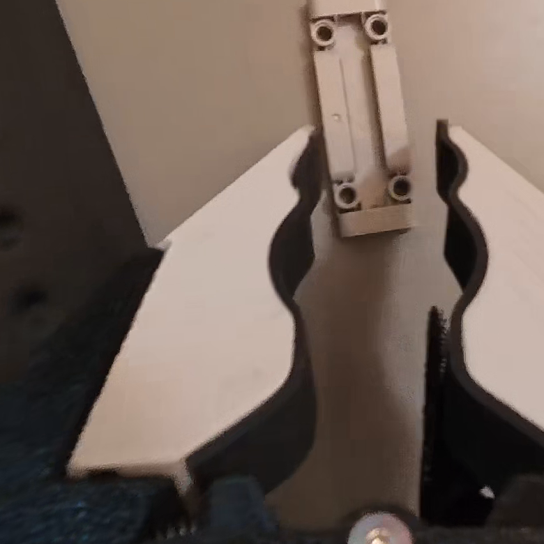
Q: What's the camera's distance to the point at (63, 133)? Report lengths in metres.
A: 0.164 m.
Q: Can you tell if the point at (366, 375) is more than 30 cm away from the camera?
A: Nope.
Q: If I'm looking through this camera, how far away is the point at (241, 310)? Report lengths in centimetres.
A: 8.5 cm.
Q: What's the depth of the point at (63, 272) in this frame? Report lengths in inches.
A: 6.4 in.
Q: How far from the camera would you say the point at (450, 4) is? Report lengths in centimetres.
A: 15.8 cm.
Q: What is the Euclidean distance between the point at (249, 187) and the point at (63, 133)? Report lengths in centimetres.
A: 7.7 cm.
